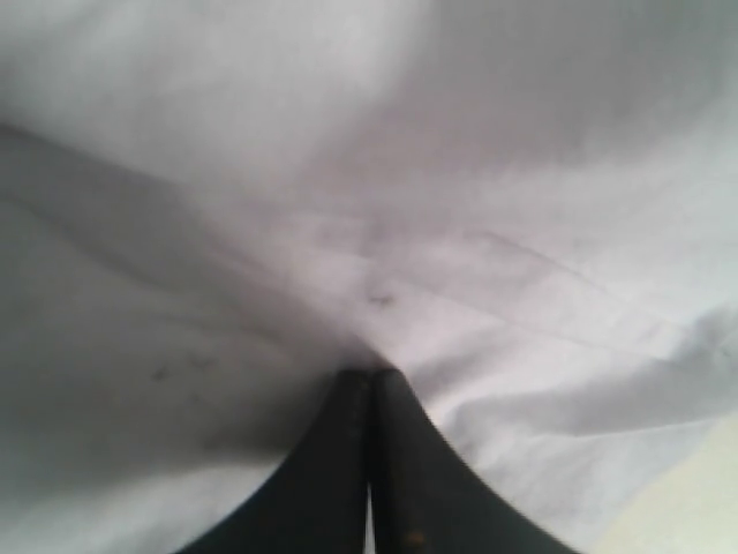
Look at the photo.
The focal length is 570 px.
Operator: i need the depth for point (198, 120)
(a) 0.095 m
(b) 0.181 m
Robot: a
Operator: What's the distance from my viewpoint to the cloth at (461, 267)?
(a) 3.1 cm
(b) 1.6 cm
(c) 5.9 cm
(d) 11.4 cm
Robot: d
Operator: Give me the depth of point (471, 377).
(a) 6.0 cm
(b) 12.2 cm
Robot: b
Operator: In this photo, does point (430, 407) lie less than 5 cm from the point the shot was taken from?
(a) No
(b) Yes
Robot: a
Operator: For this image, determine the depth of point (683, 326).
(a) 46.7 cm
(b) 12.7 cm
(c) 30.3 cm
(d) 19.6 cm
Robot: b
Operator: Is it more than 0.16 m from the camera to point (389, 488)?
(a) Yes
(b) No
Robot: b
